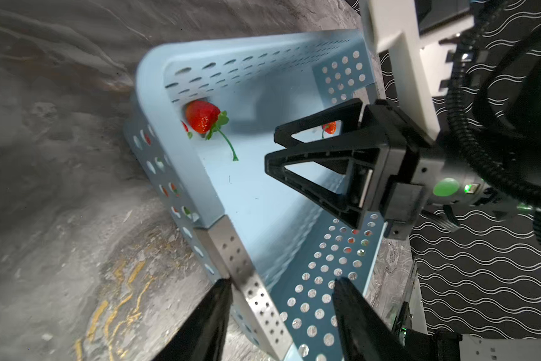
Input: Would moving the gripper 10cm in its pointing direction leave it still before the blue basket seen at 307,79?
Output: Yes
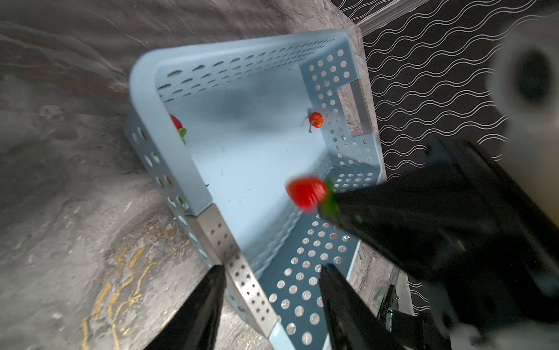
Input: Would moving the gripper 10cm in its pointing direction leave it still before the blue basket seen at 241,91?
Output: Yes
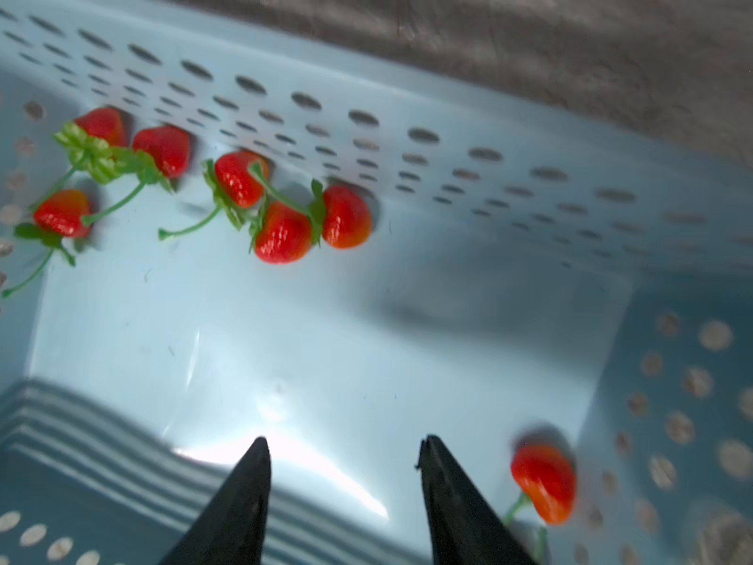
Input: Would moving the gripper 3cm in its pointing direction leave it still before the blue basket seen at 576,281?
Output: Yes
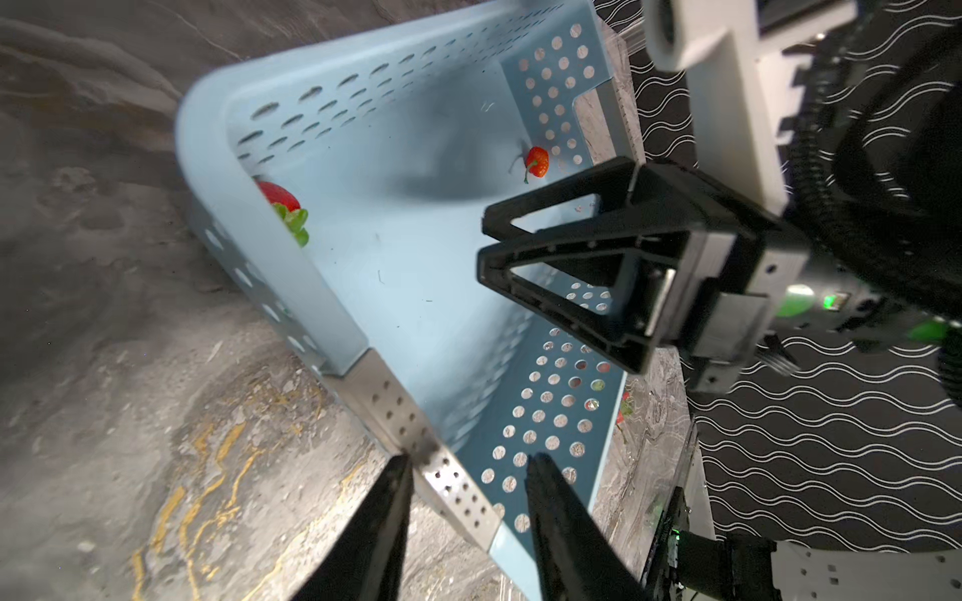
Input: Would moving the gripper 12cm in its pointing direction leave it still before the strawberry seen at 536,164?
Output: Yes
